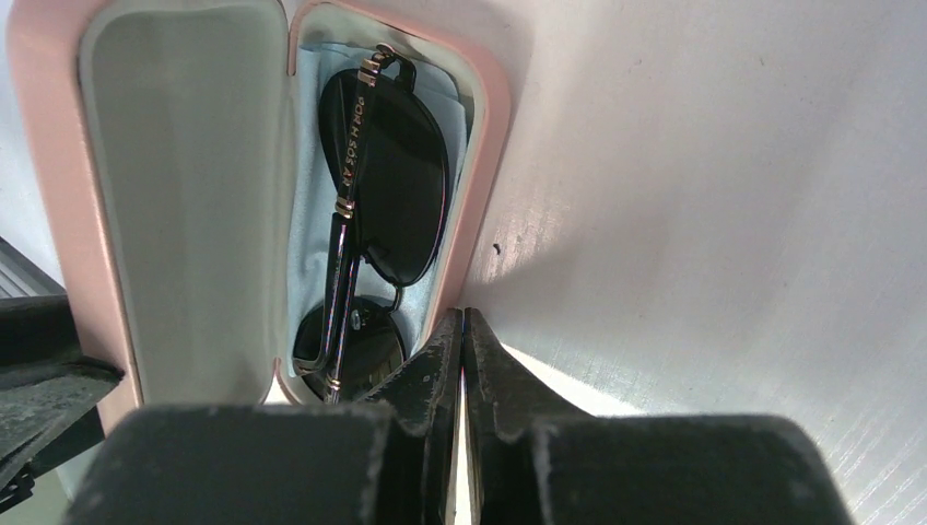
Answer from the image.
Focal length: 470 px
- Robot hand: nearer to the light blue cloth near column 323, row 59 or to the pink case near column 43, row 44? Reply in plain English.
- The light blue cloth is closer.
